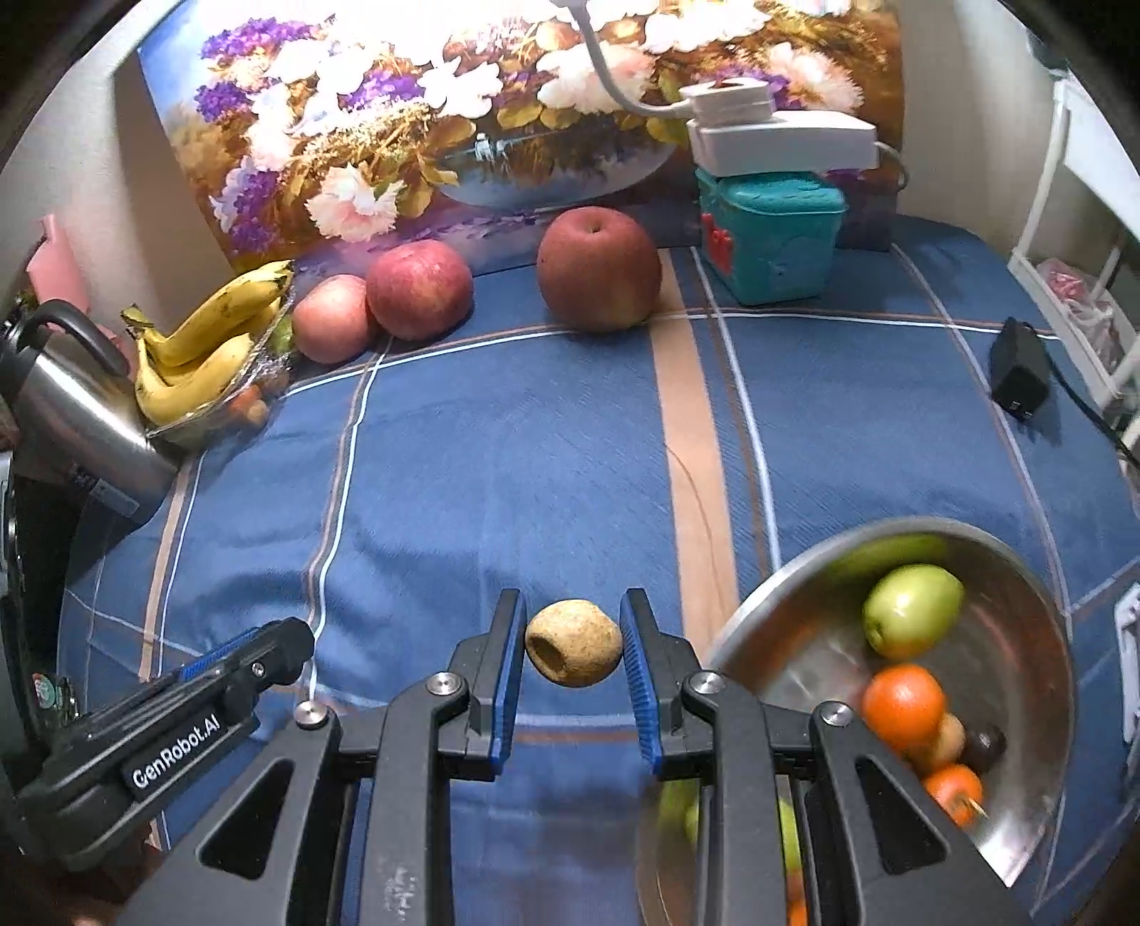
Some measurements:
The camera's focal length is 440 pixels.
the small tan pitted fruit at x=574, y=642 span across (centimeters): 2.5
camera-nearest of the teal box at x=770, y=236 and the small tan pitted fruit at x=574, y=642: small tan pitted fruit
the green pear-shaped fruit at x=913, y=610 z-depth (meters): 0.130
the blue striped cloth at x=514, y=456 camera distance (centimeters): 22.9
